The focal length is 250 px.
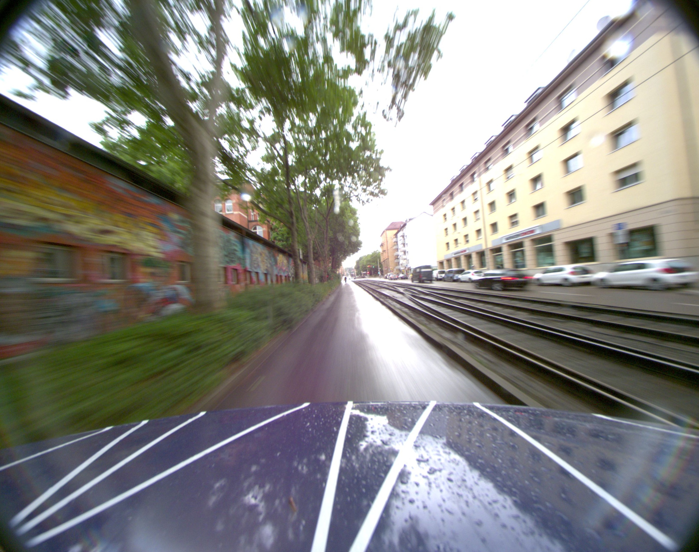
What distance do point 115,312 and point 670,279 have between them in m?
22.0

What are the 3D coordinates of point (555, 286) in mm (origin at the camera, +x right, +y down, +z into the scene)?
(14734, 561, 17647)

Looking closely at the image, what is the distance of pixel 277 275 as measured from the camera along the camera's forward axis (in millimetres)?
22541

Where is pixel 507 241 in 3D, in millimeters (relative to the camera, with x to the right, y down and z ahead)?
(18692, -4425, 29195)

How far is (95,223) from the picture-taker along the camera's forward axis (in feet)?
21.5

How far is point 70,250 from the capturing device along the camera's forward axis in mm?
5892

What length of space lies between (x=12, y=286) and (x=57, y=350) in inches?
61.9

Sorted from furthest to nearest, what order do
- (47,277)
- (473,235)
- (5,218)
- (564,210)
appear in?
(473,235) → (564,210) → (47,277) → (5,218)

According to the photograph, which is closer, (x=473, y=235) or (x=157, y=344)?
(x=157, y=344)

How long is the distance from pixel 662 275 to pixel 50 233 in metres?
22.3

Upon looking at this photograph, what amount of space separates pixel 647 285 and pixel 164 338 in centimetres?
1959

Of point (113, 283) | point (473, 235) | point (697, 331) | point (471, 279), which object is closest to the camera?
point (697, 331)

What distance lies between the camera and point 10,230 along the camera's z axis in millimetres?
4878

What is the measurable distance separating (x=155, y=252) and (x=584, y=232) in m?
28.1

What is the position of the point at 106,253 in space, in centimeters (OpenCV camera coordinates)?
(-673, -69, 676)

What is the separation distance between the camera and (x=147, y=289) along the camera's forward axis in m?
8.07

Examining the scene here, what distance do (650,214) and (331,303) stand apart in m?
20.8

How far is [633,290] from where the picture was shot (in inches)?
507

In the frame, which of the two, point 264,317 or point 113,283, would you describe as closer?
point 264,317

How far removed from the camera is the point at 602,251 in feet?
60.7

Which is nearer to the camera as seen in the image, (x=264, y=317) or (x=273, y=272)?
(x=264, y=317)

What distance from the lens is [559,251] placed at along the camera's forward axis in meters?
22.2

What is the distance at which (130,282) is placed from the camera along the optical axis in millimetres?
7447
